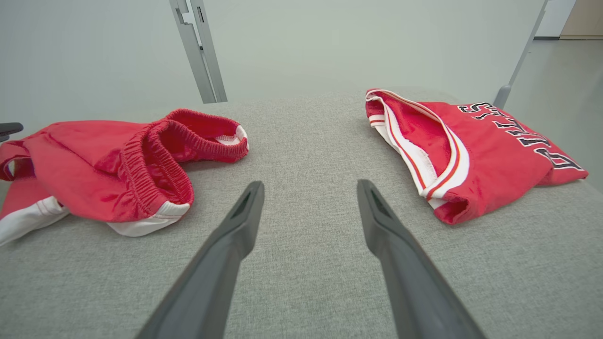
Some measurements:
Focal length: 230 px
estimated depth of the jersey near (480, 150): 23.6 centimetres
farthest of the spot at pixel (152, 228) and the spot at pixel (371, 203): the spot at pixel (152, 228)
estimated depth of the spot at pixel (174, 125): 21.4 centimetres
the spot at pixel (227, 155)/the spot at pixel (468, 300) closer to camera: the spot at pixel (468, 300)
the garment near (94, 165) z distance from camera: 20.8 centimetres
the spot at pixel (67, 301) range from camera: 15.7 centimetres
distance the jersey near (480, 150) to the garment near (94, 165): 37.7 centimetres
